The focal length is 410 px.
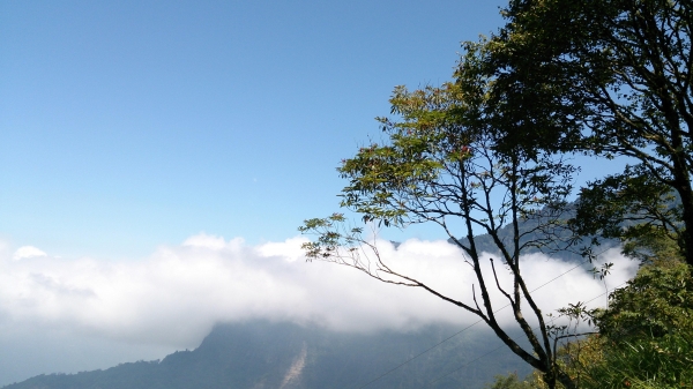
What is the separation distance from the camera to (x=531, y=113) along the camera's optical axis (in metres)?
9.25

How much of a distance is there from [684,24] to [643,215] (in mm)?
5976

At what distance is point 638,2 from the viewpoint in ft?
27.1

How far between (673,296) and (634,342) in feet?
4.72

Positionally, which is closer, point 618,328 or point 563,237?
point 618,328

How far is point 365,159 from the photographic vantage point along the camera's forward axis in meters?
10.8

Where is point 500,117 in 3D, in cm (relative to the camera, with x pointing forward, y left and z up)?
(980, -371, 186)

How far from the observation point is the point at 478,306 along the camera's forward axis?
952 cm

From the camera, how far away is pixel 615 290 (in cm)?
941

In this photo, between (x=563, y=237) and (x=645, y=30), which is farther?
(x=563, y=237)

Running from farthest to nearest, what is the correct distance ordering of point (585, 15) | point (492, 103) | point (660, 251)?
point (660, 251) > point (492, 103) > point (585, 15)

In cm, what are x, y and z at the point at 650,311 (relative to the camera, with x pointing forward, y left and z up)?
(752, -562, -215)

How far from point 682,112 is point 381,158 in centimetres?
647

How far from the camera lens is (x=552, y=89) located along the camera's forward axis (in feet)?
30.8

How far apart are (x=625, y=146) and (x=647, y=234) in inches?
205

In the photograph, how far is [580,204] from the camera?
1137cm

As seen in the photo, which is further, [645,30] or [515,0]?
[515,0]

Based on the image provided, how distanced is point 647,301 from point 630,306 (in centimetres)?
144

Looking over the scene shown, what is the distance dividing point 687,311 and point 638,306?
7.35ft

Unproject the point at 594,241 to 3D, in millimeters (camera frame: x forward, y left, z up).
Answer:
(11141, -6773, -1295)

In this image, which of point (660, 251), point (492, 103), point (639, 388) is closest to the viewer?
point (639, 388)

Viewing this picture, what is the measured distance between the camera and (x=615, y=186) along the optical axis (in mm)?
11148

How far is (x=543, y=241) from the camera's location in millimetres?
11703
